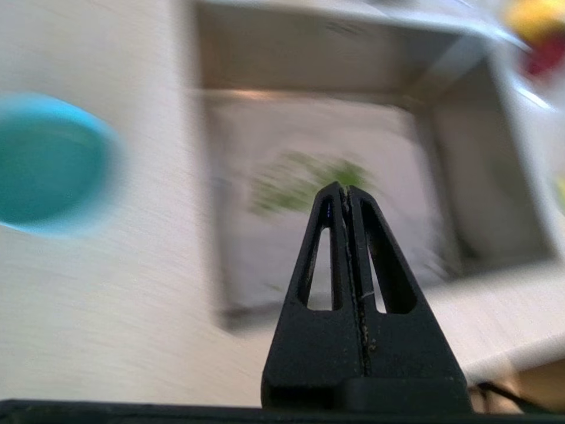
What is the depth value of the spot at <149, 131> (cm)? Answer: 44.0
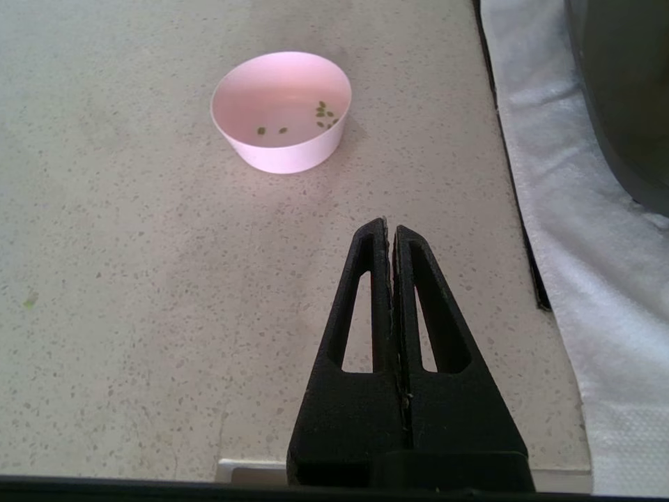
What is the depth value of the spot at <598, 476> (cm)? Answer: 25.6
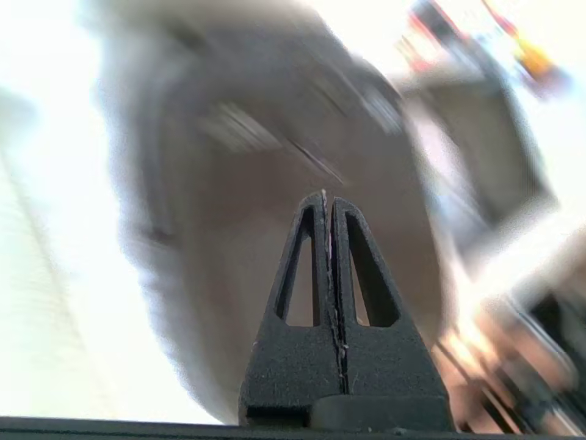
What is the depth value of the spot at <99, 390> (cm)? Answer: 37.8
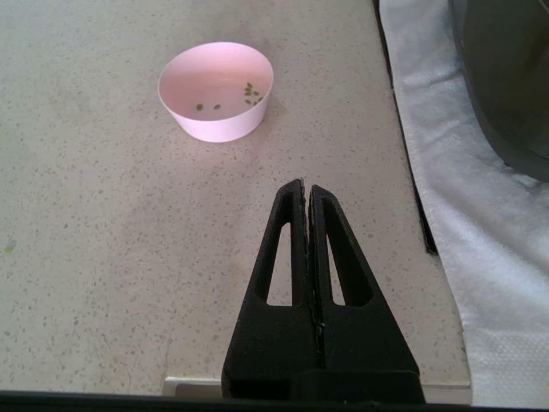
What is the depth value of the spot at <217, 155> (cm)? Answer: 37.3
